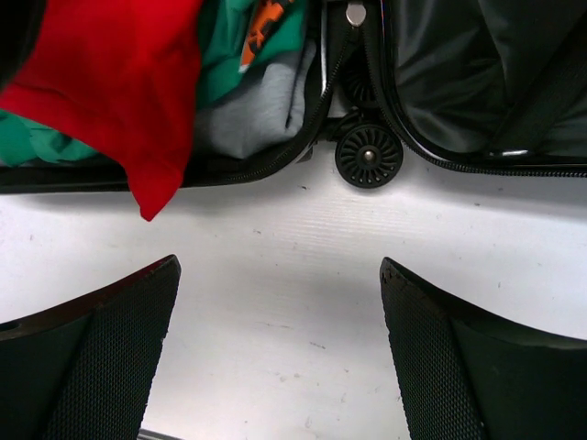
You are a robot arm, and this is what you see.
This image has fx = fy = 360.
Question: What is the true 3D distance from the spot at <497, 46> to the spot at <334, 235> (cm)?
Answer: Approximately 18.9 cm.

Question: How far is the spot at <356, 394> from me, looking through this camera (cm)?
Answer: Around 35.2 cm.

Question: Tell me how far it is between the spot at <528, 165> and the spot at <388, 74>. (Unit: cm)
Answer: About 9.4 cm.

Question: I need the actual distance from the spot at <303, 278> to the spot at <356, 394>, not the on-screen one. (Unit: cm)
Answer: Roughly 12.8 cm.

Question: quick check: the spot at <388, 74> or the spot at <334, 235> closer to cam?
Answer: Looks like the spot at <388, 74>.

